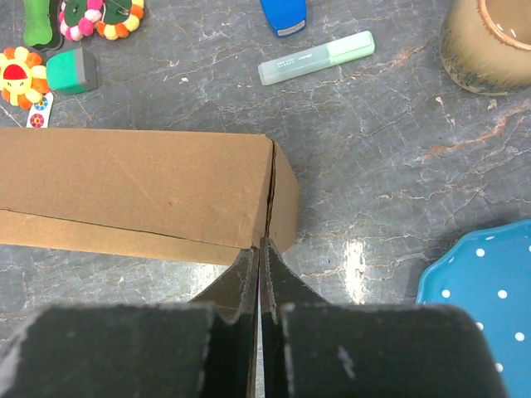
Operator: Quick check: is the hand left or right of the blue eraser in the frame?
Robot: left
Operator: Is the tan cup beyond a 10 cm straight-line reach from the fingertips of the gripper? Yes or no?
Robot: Yes.
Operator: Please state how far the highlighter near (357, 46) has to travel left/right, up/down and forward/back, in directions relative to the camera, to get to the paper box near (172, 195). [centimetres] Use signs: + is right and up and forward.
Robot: -13.8, -14.9, -14.9
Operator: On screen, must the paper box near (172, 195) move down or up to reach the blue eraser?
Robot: up
